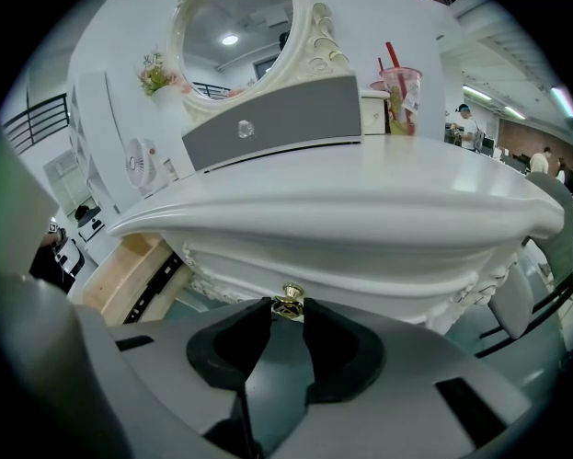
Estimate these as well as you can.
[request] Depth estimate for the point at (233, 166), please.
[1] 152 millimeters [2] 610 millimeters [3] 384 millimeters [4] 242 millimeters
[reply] 1
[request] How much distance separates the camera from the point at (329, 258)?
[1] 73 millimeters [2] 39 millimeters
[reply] 1
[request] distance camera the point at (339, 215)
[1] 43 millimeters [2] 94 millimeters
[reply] 1
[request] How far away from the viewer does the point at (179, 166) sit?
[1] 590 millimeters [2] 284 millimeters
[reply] 2
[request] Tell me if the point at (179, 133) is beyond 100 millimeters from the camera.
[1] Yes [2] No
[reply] 1
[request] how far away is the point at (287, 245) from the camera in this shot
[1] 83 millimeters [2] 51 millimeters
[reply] 1
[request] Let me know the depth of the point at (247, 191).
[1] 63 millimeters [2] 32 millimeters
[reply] 1
